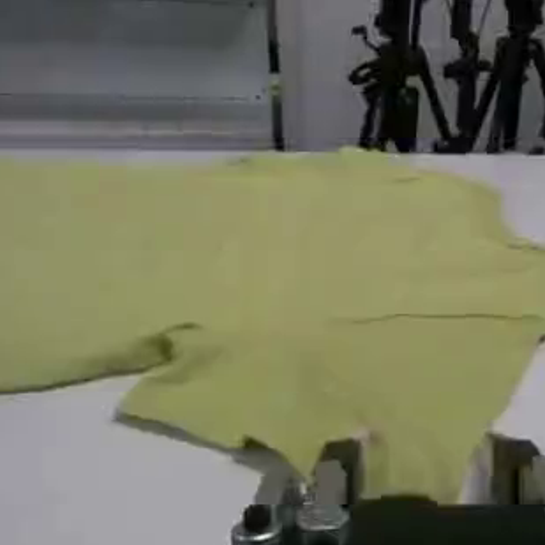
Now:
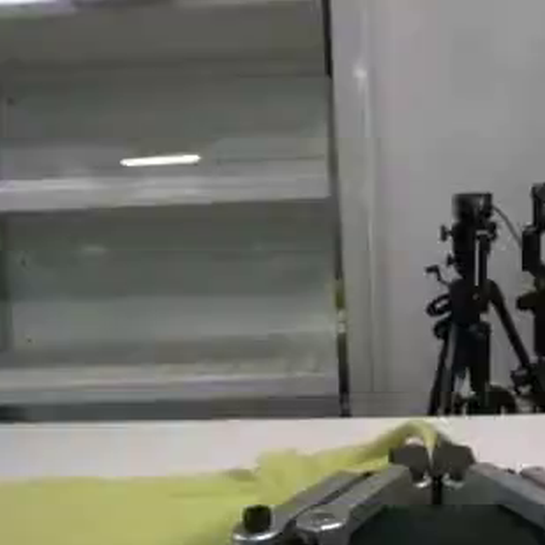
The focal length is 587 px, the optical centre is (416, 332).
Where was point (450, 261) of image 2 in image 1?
[378, 23]
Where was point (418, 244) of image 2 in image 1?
[336, 6]
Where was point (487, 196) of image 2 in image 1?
out of view
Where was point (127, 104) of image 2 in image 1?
out of view
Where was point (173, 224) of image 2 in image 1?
out of view
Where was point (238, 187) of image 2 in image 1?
out of view
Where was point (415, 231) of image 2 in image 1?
out of view
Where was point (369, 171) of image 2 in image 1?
out of view
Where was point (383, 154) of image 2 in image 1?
out of view
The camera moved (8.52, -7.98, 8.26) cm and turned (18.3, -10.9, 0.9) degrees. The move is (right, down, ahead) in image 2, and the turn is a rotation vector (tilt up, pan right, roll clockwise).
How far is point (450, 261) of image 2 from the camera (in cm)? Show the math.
In image 1: (378, 23)
Lens distortion: small
With the camera's turn undone = (378, 23) rotated by (-18.3, 10.9, -0.9) degrees = (486, 233)
Parallax in x = 486 − 450 = 36 px
Pixels from centre = 486 − 416 = 70 px
Depth = (focal length × move right − pixels from centre × move ahead) / parallax = (587 × 8.52 − 70 × 8.26) / 36 = (5001.24 − 578.2) / 36 = 4423.04 / 36 = 122.9 cm
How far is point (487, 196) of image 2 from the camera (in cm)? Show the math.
In image 1: out of view, so can't triangulate
Depth ≈ 108.7 cm
